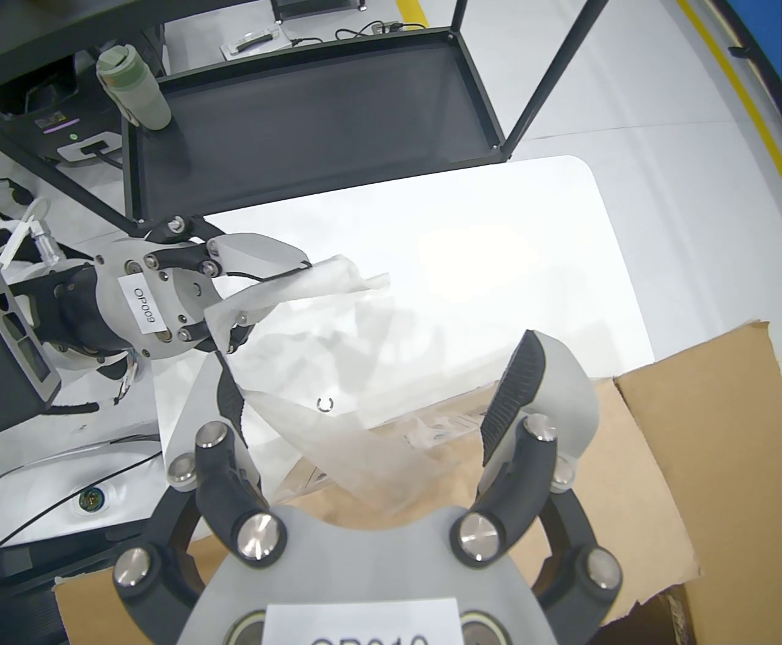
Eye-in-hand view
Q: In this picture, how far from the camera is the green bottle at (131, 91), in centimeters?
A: It's about 49.2 cm away.
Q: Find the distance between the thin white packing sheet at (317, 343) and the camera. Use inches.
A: 13.5 in from the camera.
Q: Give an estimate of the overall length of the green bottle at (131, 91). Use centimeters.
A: About 15.4 cm.
